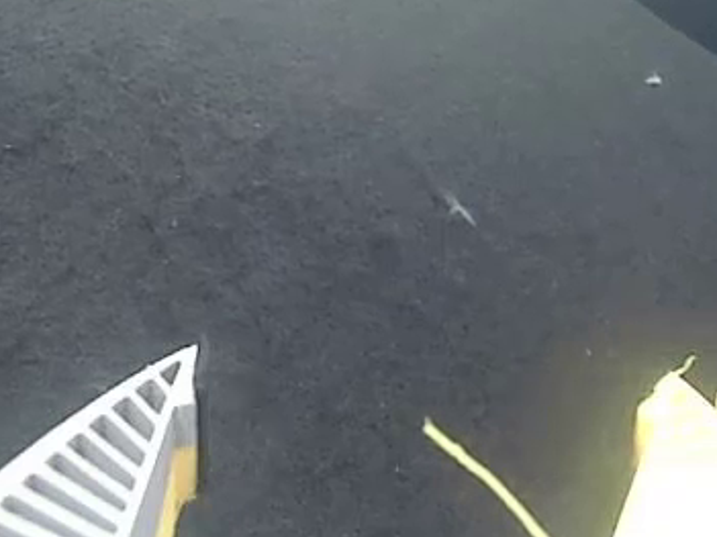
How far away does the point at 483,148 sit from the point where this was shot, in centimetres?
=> 32.6 centimetres
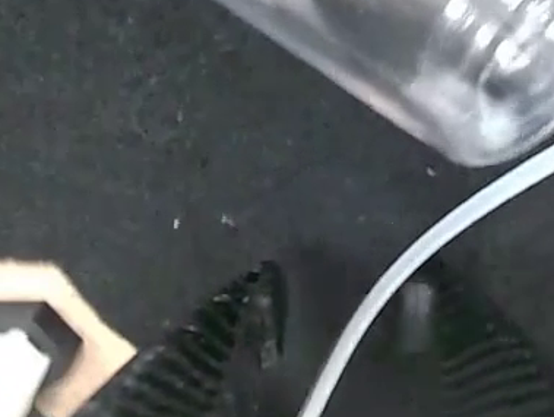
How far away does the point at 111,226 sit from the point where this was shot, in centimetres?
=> 13.5 centimetres
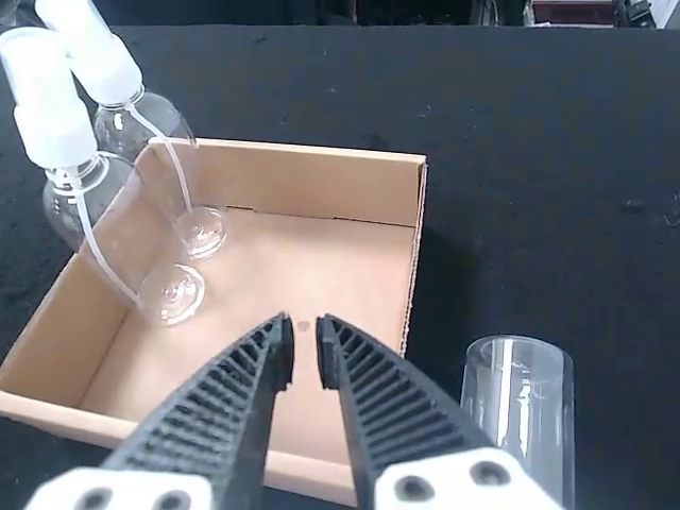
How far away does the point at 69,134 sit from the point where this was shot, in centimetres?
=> 16.9 centimetres
